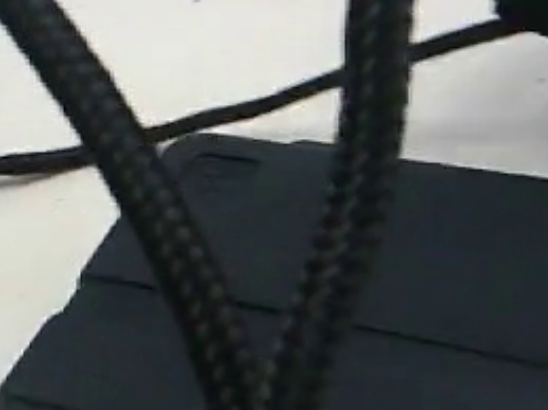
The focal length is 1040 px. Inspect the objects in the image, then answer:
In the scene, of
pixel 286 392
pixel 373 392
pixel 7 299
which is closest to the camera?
pixel 286 392

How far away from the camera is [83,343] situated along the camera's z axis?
225 mm

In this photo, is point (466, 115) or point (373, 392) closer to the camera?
point (373, 392)

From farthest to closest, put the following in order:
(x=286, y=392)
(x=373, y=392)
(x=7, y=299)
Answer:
(x=7, y=299) > (x=373, y=392) > (x=286, y=392)

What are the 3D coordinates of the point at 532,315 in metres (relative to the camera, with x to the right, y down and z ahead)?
(0.052, 0.023, 0.211)

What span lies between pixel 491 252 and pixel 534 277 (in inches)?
0.44

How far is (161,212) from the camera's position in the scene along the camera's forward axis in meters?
0.101

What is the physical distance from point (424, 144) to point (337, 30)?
81mm

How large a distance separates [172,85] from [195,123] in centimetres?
3.1

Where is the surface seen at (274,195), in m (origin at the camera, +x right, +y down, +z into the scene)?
(0.000, -0.002, 0.253)

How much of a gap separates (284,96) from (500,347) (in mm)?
197

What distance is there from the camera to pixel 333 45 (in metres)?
0.412

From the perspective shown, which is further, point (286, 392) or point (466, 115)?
point (466, 115)

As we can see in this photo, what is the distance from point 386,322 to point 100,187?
17.7cm

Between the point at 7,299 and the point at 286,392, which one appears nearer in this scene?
the point at 286,392

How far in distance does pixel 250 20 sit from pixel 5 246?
0.487 ft

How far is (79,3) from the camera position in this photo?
1.528 feet

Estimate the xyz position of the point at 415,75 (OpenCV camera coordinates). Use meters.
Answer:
(0.052, -0.048, 0.390)

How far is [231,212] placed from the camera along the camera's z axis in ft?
0.822

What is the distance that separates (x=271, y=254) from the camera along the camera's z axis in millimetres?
236

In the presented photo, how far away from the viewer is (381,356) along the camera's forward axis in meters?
0.208

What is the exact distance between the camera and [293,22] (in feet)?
1.411

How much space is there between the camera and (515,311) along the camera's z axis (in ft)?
0.697
